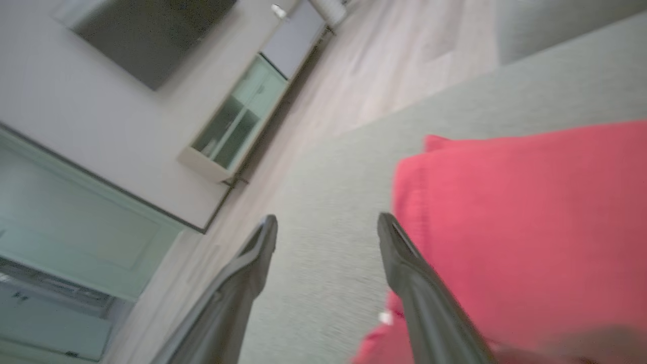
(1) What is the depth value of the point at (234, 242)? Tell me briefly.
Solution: Estimated at 1.52 m.
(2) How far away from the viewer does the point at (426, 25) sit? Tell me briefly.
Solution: Somewhere near 1.22 m.
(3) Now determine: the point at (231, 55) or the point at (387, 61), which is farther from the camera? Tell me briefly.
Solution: The point at (231, 55) is further away.
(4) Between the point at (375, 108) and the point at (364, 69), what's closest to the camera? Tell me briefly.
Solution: The point at (375, 108) is closest.
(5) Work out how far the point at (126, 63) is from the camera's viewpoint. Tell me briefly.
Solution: The camera is 1.67 m from the point at (126, 63).
